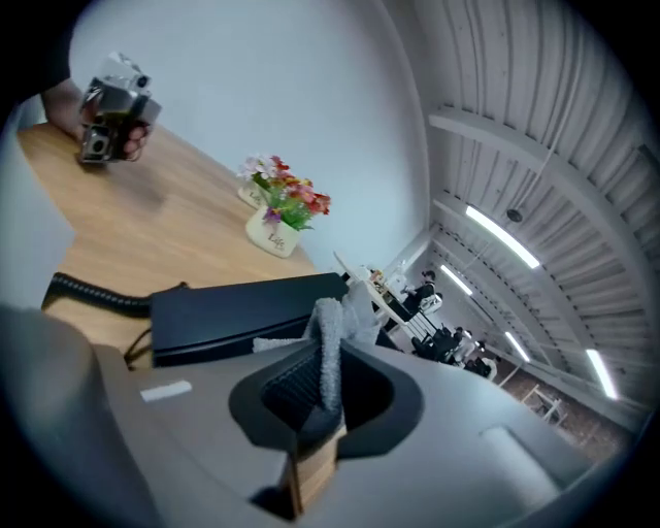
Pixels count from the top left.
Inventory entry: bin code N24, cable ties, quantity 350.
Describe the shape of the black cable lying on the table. It is wound into a long, spring-like coil.
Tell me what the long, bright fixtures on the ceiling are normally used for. They are normally used to light up the room.
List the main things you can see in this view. In view are a wooden table, artificial-looking flowers in white pots, a flat black object, a coiled black cable, a hand holding a metallic device, a grey cloth, and people seated in the background.
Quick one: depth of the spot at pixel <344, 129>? about 1.11 m
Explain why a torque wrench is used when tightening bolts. It lets you tighten a bolt to a set torque so that it is neither too loose nor overtightened.
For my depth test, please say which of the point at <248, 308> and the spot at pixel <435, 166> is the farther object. the spot at pixel <435, 166>
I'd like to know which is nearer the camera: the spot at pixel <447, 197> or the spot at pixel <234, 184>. the spot at pixel <234, 184>
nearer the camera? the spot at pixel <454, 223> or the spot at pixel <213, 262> the spot at pixel <213, 262>
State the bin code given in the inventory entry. N24
